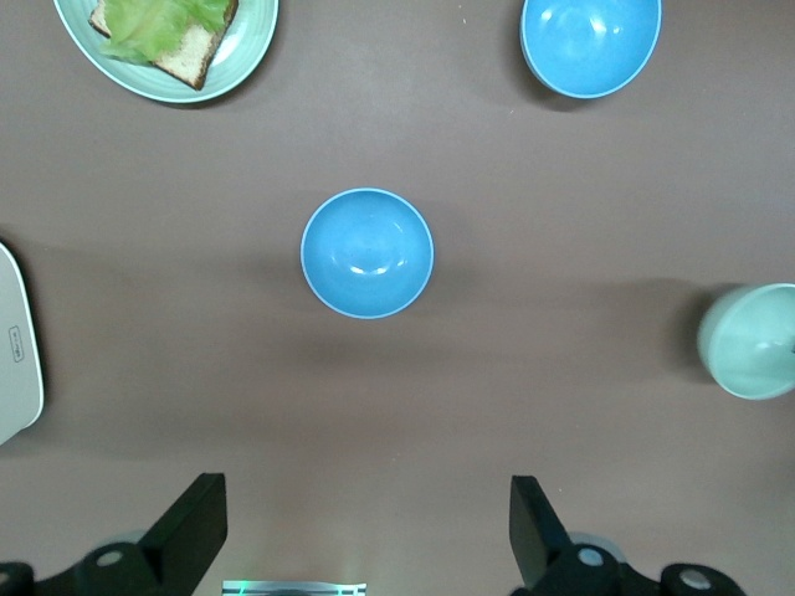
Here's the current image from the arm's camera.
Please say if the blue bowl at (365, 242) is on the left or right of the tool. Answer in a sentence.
With the gripper as reference, the blue bowl at (365, 242) sits to the left.
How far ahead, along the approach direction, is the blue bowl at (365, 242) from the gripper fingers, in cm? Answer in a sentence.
Moving straight along its axis, the tool tip reaches the level of the blue bowl at (365, 242) after 36.6 centimeters.
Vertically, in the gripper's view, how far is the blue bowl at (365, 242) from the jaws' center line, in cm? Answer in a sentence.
On the wrist cam picture, the blue bowl at (365, 242) is away from where the fingers aim, vertically, by 9.6 centimeters up.
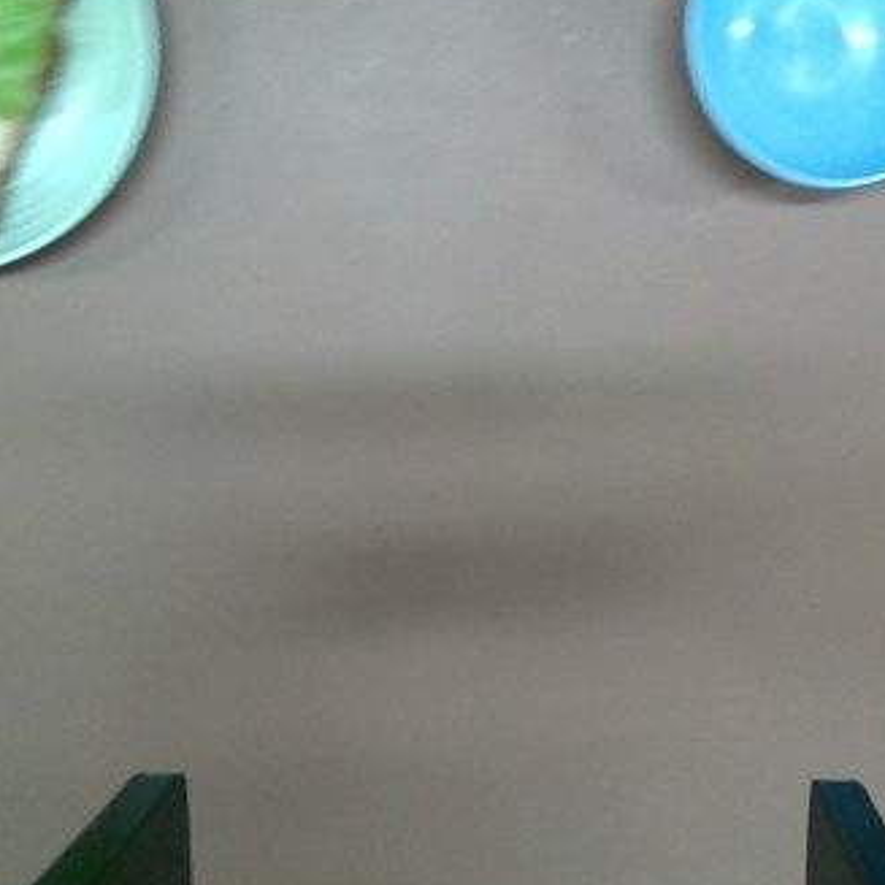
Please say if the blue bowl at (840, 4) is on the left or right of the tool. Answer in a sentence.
With the gripper as reference, the blue bowl at (840, 4) sits to the right.
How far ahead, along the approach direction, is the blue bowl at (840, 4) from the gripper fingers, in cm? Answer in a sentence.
Moving straight along its axis, the tool tip reaches the level of the blue bowl at (840, 4) after 35.1 centimeters.
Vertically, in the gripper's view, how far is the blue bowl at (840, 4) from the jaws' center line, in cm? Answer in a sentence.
On the wrist cam picture, the blue bowl at (840, 4) is away from where the fingers aim, vertically, by 22.3 centimeters up.
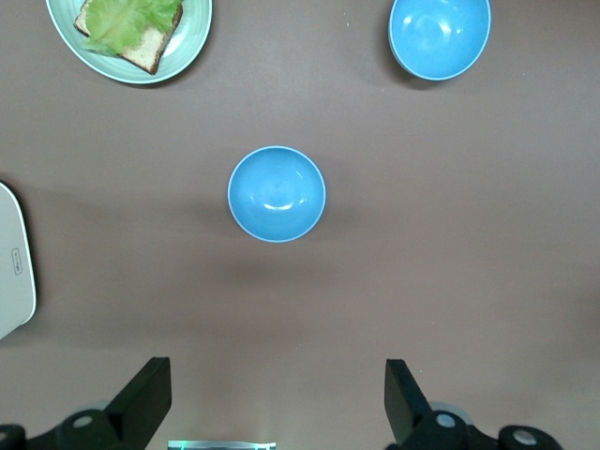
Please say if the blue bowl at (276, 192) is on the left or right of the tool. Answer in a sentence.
With the gripper as reference, the blue bowl at (276, 192) sits to the left.
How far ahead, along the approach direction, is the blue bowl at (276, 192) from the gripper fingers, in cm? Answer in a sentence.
Moving straight along its axis, the tool tip reaches the level of the blue bowl at (276, 192) after 37.9 centimeters.
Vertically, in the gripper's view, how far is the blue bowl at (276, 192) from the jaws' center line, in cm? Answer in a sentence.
On the wrist cam picture, the blue bowl at (276, 192) is away from where the fingers aim, vertically, by 8.3 centimeters up.
